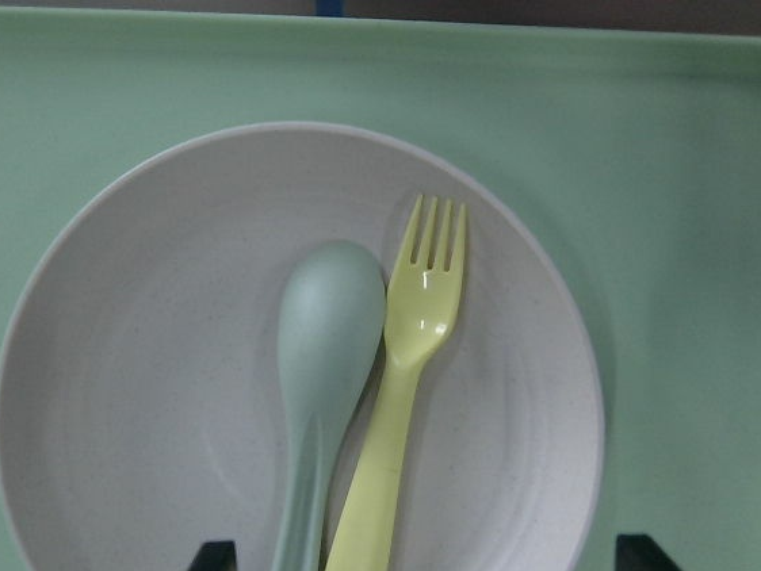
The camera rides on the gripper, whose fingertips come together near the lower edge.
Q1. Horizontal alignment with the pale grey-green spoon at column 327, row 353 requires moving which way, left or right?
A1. The side of the gripper that the pale grey-green spoon at column 327, row 353 is on is the left.

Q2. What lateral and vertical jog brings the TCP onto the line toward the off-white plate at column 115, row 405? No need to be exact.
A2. Depth aside, aligning with the off-white plate at column 115, row 405 needs a move of 0.11 m left and 0.02 m up.

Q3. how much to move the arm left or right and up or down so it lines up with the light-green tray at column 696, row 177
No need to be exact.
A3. The end effector points straight at the light-green tray at column 696, row 177 after shifting 0.10 m right and 0.10 m up.

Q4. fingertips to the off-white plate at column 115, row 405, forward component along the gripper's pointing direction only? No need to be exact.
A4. In the pointing direction, the distance still to close between the jaws and the off-white plate at column 115, row 405 is 0.07 m.

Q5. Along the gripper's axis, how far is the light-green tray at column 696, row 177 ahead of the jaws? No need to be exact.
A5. The fingertips would draw even with the light-green tray at column 696, row 177 after a forward move of 0.08 m.

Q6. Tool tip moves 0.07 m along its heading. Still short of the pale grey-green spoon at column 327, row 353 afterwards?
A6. no

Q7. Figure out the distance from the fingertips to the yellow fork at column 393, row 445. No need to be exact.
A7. Straight-line range from the fingertips to the yellow fork at column 393, row 445: 0.06 m.

